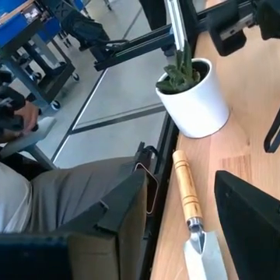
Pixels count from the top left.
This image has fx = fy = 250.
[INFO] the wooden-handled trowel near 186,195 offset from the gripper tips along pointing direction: 12.4 centimeters
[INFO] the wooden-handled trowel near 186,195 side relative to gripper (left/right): right
